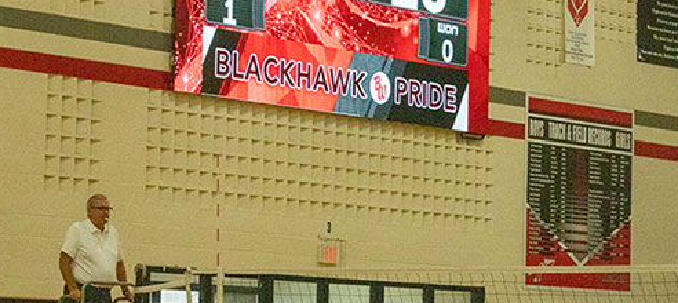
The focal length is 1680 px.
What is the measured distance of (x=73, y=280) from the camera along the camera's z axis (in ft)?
44.2

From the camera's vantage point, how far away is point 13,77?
15995mm

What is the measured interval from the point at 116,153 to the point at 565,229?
6.23 meters

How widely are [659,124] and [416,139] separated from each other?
4.10 m

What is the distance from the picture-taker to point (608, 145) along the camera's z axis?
20.9 m

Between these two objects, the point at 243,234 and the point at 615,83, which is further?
the point at 615,83

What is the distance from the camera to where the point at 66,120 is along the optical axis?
53.7 feet

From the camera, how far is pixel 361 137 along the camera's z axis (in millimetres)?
18572

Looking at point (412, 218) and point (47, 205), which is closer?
point (47, 205)

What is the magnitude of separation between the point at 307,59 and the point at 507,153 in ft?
10.6

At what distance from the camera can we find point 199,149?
1731 centimetres

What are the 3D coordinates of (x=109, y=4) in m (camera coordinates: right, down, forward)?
(-2.26, -1.45, 16.73)

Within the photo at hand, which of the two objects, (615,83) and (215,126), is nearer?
(215,126)

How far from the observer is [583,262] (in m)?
20.3

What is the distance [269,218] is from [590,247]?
4.68 metres

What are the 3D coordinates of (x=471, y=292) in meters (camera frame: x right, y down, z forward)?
(1.54, 1.64, 19.46)

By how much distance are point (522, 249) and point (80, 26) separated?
6.30 meters

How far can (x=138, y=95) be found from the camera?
16882mm

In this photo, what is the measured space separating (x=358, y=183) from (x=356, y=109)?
849 millimetres

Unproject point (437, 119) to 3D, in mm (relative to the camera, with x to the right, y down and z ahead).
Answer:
(1114, -366, 19028)

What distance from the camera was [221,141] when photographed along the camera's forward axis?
17.5m
